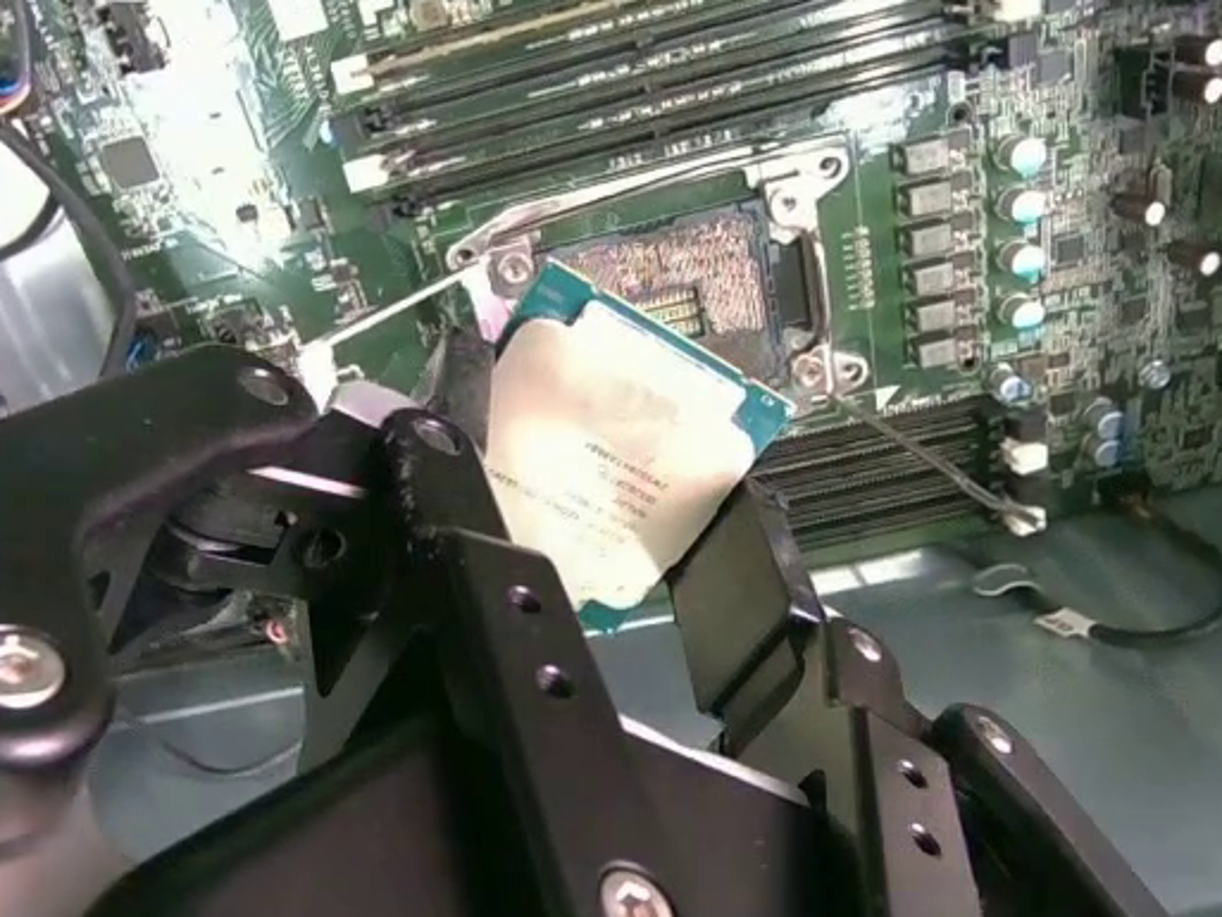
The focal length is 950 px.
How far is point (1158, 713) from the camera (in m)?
0.219
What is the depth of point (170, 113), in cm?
22.9
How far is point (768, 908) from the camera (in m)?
0.077
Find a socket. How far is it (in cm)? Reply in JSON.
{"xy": [672, 270], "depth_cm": 24.4}
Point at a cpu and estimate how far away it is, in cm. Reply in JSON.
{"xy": [613, 451], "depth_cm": 14.4}
